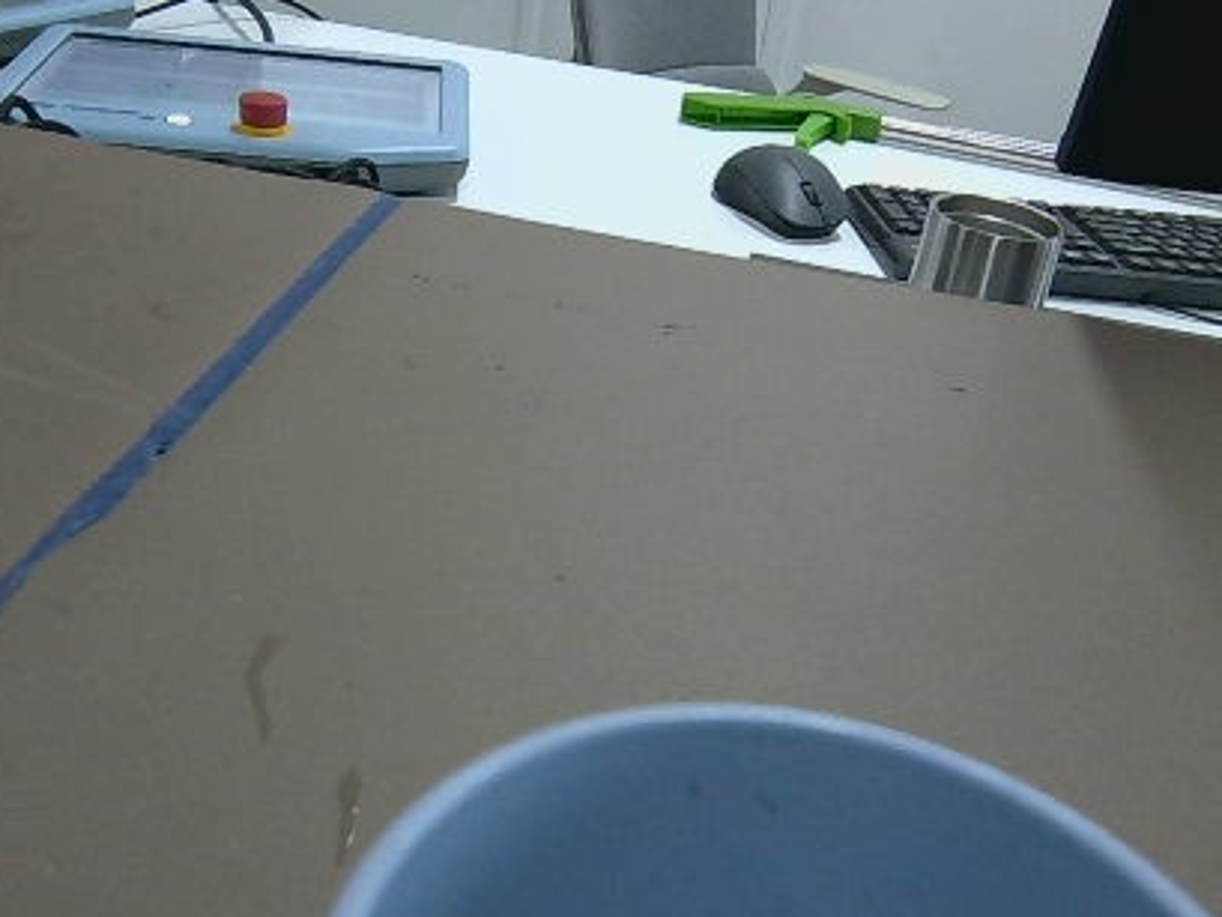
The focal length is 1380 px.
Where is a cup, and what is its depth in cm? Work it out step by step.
Position in the image: (990, 249)
Endpoints: (920, 235), (1055, 262)
Span in the image = √((1055 − 920)² + (262 − 235)²) = 138 px
Physical span ≈ 5.6 cm
Depth = focal length × physical span / span in the image = 1380 × 5.6 / 138 = 56.0 cm
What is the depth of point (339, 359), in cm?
43.0
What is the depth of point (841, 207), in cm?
89.6
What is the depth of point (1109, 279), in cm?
85.4
